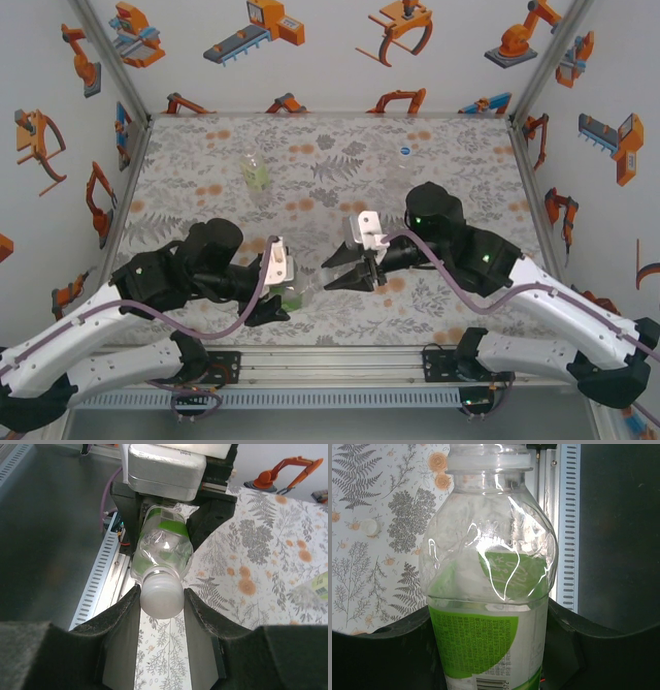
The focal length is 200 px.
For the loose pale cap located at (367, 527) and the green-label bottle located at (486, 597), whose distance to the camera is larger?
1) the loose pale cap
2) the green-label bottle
1) the loose pale cap
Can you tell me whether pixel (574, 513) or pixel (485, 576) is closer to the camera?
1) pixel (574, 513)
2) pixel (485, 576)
2) pixel (485, 576)
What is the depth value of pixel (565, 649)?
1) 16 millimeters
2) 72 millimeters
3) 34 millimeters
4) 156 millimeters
2) 72 millimeters
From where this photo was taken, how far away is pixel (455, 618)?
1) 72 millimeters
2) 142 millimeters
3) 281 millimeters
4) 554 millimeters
1) 72 millimeters
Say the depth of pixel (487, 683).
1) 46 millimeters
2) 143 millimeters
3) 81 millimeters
3) 81 millimeters
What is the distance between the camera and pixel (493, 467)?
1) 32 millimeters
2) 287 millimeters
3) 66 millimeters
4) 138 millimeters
3) 66 millimeters
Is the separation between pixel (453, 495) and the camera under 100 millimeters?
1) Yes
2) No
1) Yes
